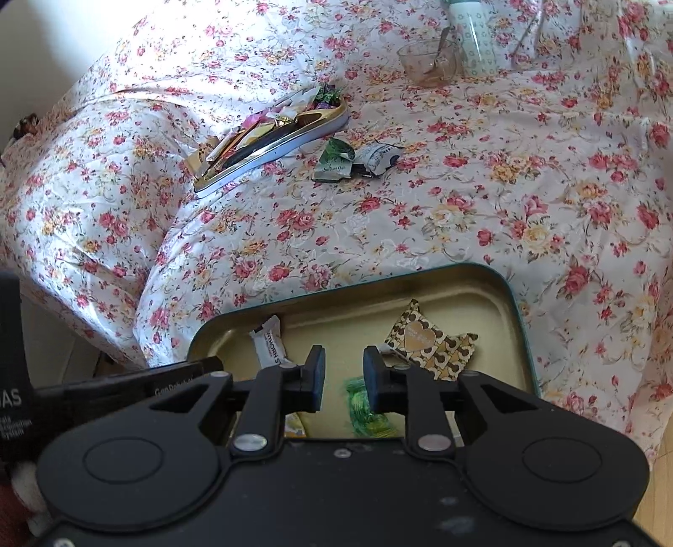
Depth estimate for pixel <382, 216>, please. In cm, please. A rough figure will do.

32

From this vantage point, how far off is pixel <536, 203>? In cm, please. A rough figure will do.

25

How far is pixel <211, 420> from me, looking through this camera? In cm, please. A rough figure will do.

7

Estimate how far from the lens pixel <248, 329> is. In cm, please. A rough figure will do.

32

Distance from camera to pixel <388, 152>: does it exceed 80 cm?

No

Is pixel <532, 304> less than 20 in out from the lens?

Yes

